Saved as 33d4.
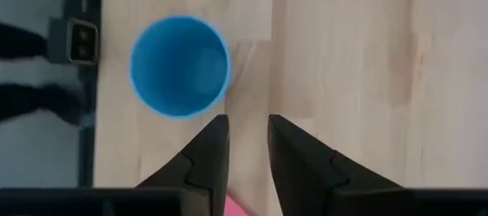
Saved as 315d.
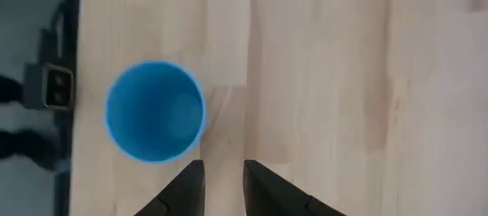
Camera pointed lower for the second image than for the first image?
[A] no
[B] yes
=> [A]
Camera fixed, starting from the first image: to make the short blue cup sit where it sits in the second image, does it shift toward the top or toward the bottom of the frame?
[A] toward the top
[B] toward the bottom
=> [B]
